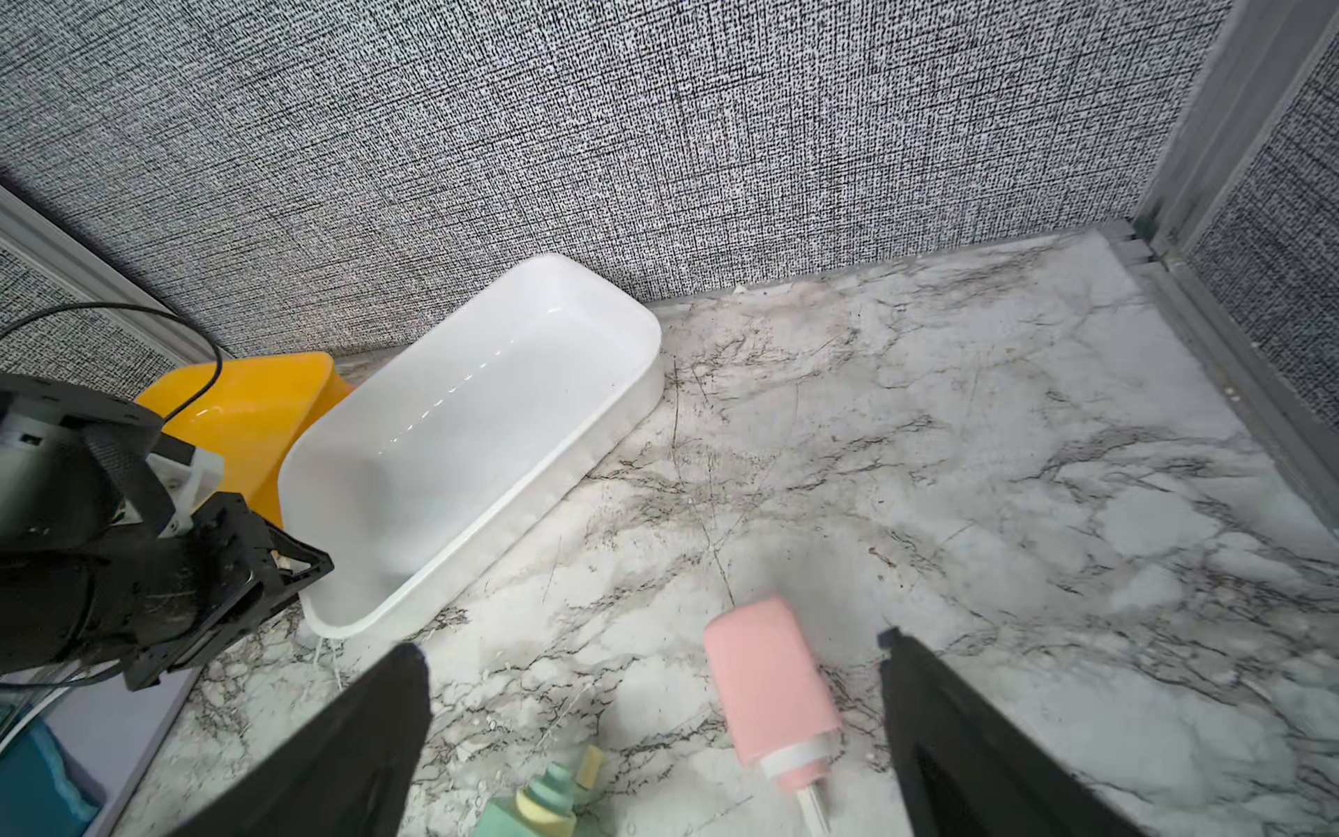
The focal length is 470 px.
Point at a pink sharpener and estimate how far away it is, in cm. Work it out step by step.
Location: (783, 722)
Edge pixels: (733, 742), (831, 699)
Size in the image = √((831 - 733)² + (742 - 699)²) = 107 px
Actual size ≈ 5.1 cm
Distance from the camera = focal length · actual size / size in the image = 470 · 5.1 / 107 = 22.4 cm
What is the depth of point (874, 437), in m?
0.374
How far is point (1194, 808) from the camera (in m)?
0.224
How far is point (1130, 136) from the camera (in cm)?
40.2
